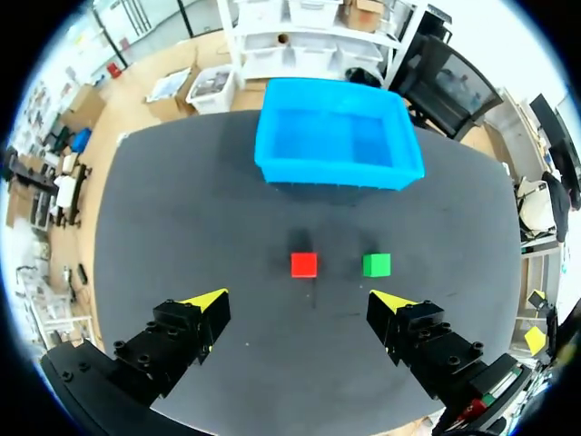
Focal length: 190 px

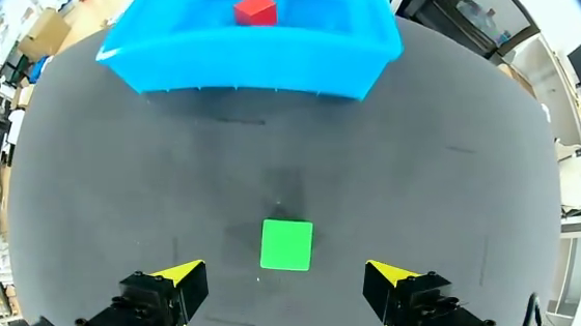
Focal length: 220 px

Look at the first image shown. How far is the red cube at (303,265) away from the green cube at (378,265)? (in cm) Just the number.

9.9

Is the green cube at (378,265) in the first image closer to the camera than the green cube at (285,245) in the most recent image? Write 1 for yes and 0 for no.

0

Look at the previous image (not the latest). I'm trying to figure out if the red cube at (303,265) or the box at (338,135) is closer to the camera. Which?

red cube

